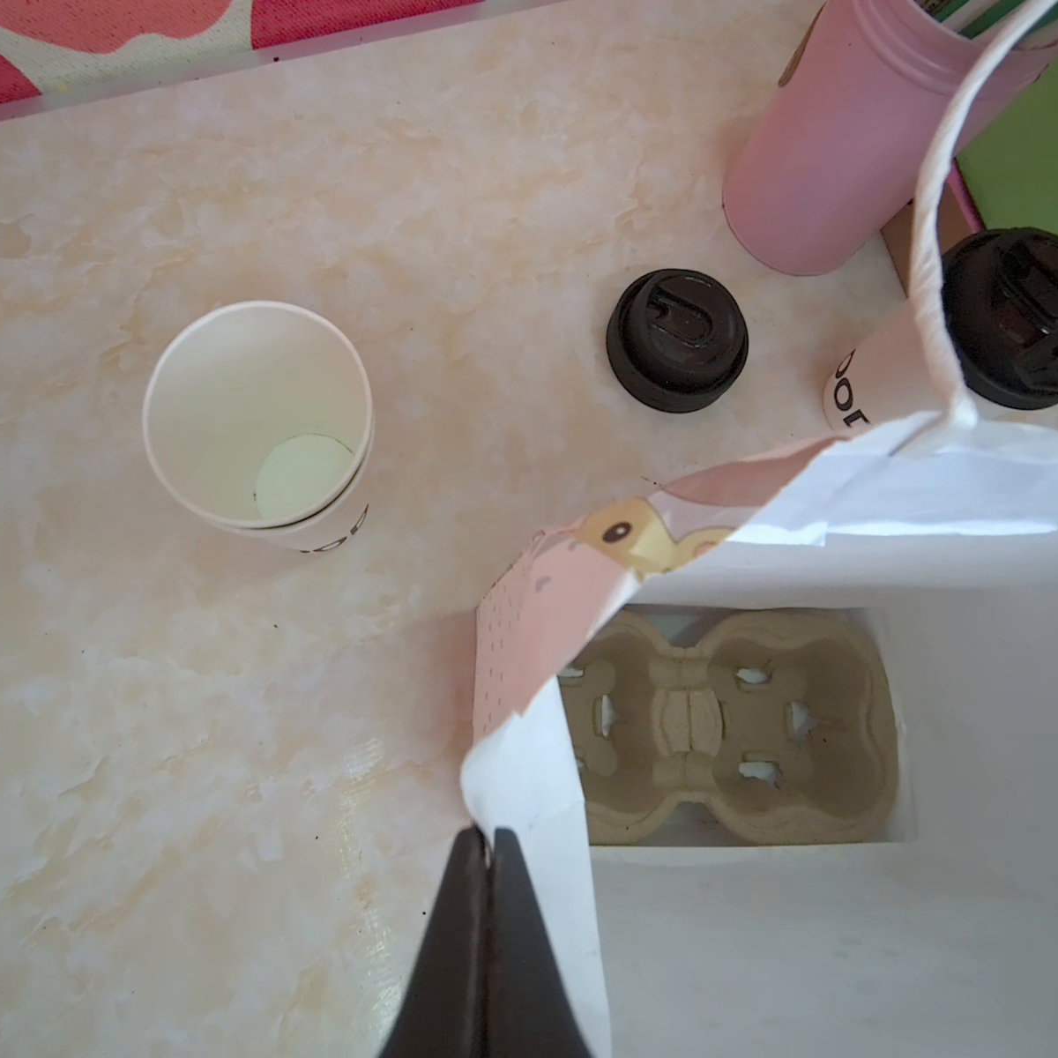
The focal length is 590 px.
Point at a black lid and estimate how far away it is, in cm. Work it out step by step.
Position in the image: (676, 343)
Edges: (626, 389), (726, 289)
Size in pixels = √((726 - 626)² + (389 - 289)²) = 141 px
Real size ≈ 8.6 cm
Depth = focal length · real size / size in pixels = 590 · 8.6 / 141 = 36.0 cm
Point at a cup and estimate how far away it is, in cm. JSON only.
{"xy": [259, 398], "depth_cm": 29.2}
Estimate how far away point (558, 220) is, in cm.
41.2
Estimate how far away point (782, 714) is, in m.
0.327
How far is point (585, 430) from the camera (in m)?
0.379
